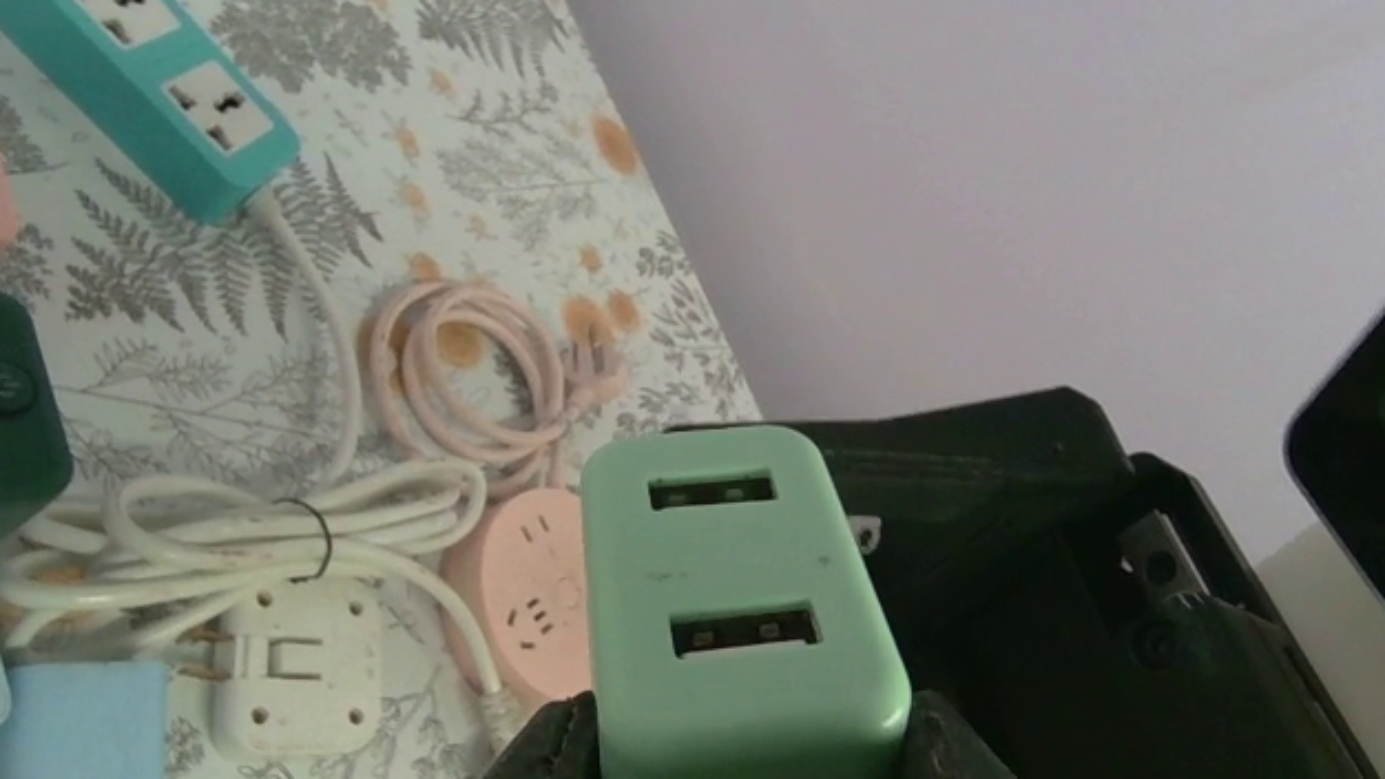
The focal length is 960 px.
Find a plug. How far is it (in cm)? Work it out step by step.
Position in the image: (744, 649)
Opposite edges: (596, 694), (905, 671)
Span in the image = sqrt((905 - 596)^2 + (694 - 671)^2) = 310 px
Physical span ≈ 2.7 cm
Depth = focal length * physical span / span in the image = 960 * 2.7 / 310 = 8.4 cm
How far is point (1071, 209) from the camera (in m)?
0.629
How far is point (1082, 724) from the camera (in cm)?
14.6
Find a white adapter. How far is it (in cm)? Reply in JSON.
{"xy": [290, 671], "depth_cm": 33.4}
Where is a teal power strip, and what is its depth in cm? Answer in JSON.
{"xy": [91, 18], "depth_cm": 35.1}
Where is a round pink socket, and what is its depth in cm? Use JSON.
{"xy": [534, 585], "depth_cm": 42.3}
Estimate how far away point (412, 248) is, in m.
0.482
